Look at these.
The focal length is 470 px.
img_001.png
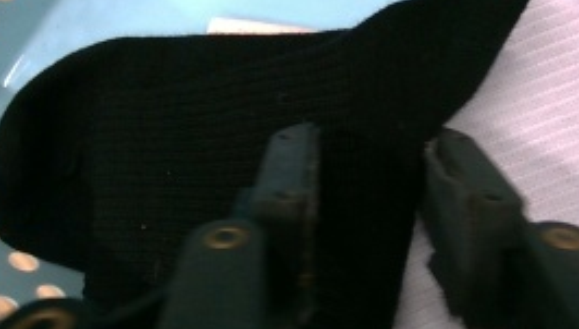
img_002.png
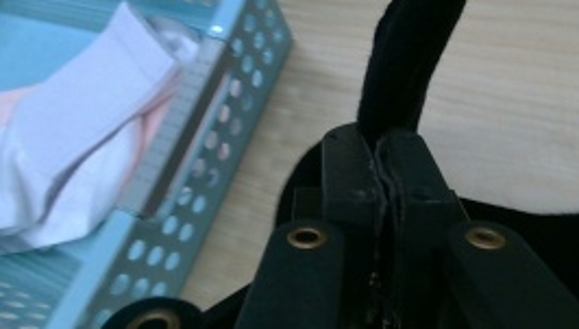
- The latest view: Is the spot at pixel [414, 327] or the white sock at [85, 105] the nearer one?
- The spot at pixel [414, 327].
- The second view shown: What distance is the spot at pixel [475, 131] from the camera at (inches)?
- 9.4 inches.
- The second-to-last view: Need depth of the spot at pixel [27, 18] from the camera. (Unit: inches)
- 7.1 inches.
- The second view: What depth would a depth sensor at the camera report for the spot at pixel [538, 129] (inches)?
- 9.0 inches.
